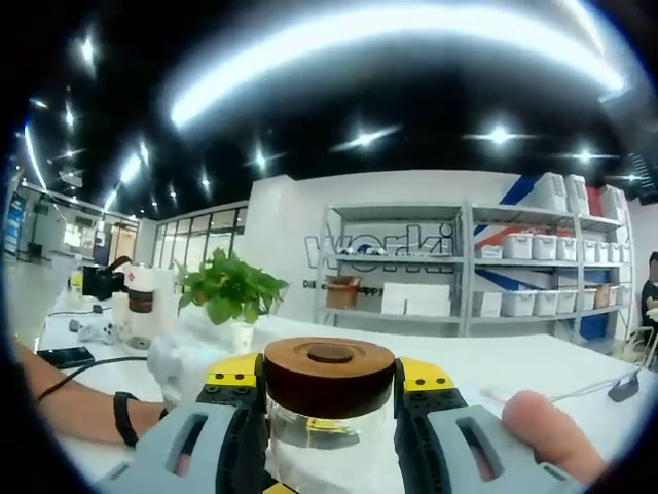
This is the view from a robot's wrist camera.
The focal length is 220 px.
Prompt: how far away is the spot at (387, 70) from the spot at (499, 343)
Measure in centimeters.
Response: The distance is about 239.0 cm.

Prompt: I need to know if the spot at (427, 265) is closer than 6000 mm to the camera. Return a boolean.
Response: True

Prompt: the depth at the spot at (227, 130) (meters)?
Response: The spot at (227, 130) sits about 2.362 m away.

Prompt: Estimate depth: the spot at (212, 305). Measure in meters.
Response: I'd estimate 0.551 m.

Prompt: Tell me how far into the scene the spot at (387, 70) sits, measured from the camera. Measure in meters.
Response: I'd say 1.562 m.

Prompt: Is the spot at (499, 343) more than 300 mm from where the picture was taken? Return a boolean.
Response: True

